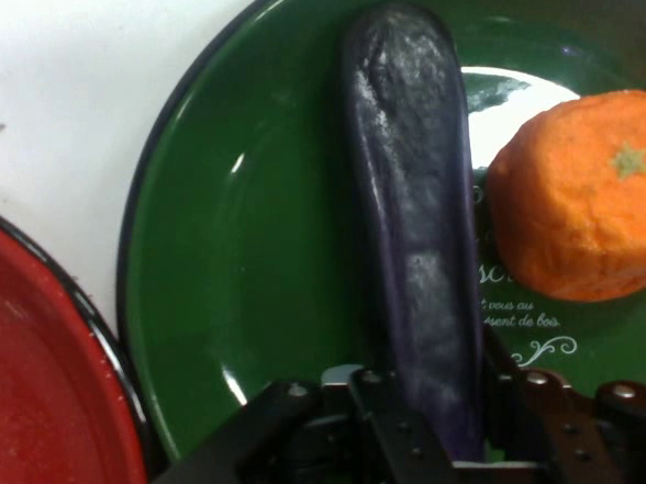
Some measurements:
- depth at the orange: 18 centimeters
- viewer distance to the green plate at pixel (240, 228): 23 centimeters
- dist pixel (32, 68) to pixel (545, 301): 20 centimeters
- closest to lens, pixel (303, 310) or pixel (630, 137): pixel (630, 137)
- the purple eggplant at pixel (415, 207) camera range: 17 centimeters
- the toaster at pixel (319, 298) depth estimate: no toaster in this image
